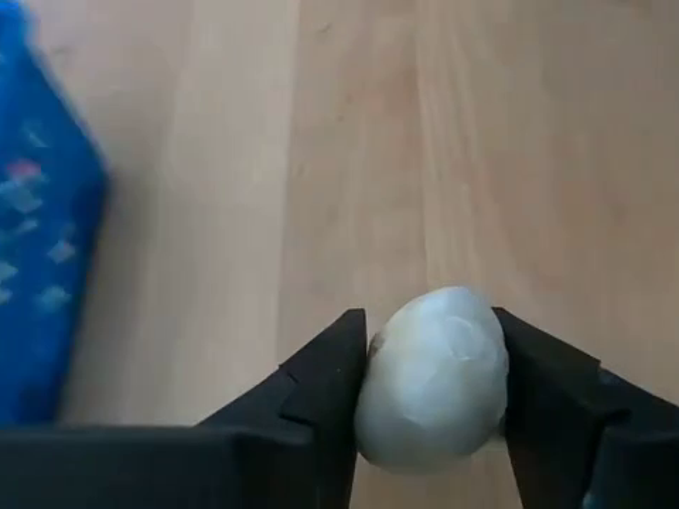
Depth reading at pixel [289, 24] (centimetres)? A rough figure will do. 19
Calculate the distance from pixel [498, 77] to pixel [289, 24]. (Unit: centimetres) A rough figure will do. 9
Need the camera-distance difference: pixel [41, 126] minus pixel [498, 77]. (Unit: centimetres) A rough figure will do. -3
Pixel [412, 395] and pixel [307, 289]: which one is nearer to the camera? pixel [412, 395]
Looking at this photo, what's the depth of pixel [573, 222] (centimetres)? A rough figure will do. 14
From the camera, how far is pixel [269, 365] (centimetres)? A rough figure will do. 14
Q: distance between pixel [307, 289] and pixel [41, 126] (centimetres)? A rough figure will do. 9
